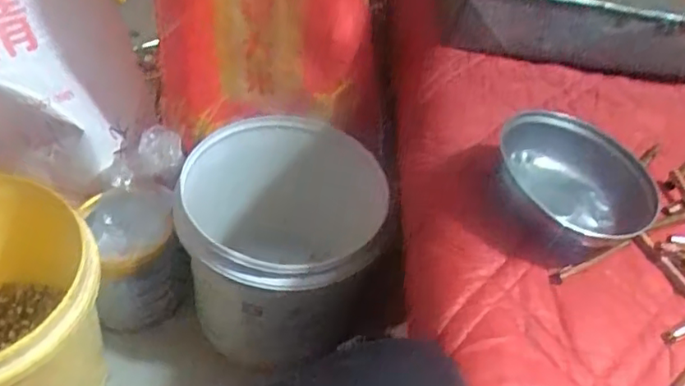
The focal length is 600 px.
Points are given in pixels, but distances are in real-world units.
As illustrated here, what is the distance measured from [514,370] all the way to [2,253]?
0.70 m

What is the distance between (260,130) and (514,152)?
42.2cm

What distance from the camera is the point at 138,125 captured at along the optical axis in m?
1.20

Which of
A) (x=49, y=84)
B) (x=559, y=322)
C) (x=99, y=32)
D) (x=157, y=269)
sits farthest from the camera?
(x=99, y=32)

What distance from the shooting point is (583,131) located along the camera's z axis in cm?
54.9

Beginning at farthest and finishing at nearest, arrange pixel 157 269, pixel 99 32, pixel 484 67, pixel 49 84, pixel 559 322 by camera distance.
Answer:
1. pixel 99 32
2. pixel 49 84
3. pixel 157 269
4. pixel 484 67
5. pixel 559 322

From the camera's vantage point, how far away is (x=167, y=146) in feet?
2.81

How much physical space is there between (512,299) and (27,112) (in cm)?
73.8

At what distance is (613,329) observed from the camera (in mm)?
461

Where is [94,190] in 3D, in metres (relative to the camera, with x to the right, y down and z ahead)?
(-0.377, -0.003, 0.917)

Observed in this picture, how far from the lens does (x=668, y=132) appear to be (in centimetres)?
71.7

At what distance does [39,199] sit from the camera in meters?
0.71

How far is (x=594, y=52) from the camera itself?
695 mm

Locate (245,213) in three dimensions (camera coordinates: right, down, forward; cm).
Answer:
(-13.7, 2.8, 84.9)

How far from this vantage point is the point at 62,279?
84.6 centimetres

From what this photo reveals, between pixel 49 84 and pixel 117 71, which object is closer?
pixel 49 84

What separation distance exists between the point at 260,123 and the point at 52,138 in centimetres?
31.9

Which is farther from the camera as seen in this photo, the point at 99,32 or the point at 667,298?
the point at 99,32

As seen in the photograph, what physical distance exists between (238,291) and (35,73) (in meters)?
0.44

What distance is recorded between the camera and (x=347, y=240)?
0.85 metres

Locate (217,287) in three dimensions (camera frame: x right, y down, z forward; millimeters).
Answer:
(-154, 116, 740)

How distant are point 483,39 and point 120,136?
56.1 centimetres

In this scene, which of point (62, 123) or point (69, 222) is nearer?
point (69, 222)
